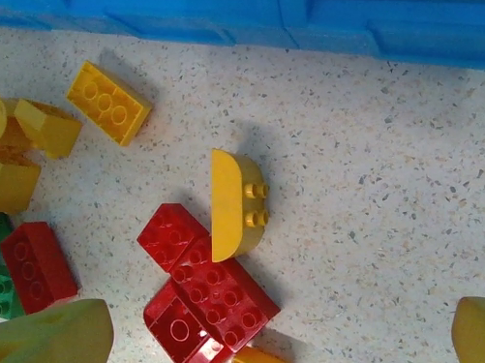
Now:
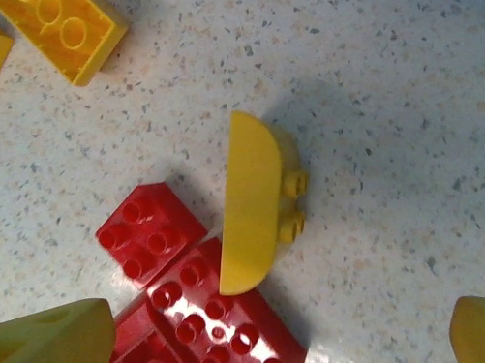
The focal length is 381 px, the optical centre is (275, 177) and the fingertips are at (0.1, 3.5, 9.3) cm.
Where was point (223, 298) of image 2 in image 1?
[217, 270]
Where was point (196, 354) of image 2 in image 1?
[203, 311]
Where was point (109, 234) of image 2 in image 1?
[145, 237]
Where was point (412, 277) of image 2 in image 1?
[342, 246]
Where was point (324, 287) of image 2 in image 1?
[287, 261]
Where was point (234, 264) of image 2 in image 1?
[219, 242]
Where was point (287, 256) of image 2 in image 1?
[261, 242]
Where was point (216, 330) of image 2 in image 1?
[215, 292]
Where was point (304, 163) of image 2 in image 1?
[266, 179]
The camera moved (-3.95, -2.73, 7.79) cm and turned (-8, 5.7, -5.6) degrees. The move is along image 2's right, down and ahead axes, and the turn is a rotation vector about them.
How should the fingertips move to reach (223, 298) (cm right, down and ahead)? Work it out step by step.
In image 1: (217, 270)
Lens distortion: small
With the camera's turn undone = (217, 270) rotated by (8, -5.7, 5.6) degrees = (173, 209)
Shift in y = 209 − 298 = -89 px
Pixels from centre = 209 − 177 = 32 px
Depth = (focal length × move down − pixels from centre × move ahead) / shift = (381 × (-2.73) − 32 × 7.79) / (-89) = (-1040.13 − 249.28) / (-89) = -1289.41 / (-89) = 14.5 cm
Right of the camera = (x − centre x) × depth / focal length = (223 − 275) × 14.5 / 381 = -2.0 cm
Down from the camera = (y − centre y) × depth / focal length = (298 − 177) × 14.5 / 381 = 4.6 cm
From the fingertips = (right, down, depth) − fingertips = (-2.0, 4.6, 14.5) − (0.1, 3.5, 9.3) = (-2.1, 1.1, 5.2) cm
Between the fingers? no
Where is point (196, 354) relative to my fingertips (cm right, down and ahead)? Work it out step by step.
In image 1: (203, 311)
Lens distortion: small
With the camera's turn undone = (203, 311) rotated by (8, -5.7, 5.6) degrees = (156, 247)
Shift in y = 247 − 354 = -107 px
Pixels from centre = 247 − 177 = 70 px
Depth = (focal length × move down − pixels from centre × move ahead) / shift = (381 × (-2.73) − 70 × 7.79) / (-107) = (-1040.13 − 545.3) / (-107) = -1585.43 / (-107) = 14.8 cm
Right of the camera = (x − centre x) × depth / focal length = (196 − 275) × 14.8 / 381 = -3.1 cm
Down from the camera = (y − centre y) × depth / focal length = (354 − 177) × 14.8 / 381 = 6.9 cm
From the fingertips = (right, down, depth) − fingertips = (-3.1, 6.9, 14.8) − (0.1, 3.5, 9.3) = (-3.2, 3.4, 5.5) cm
Between the fingers? no
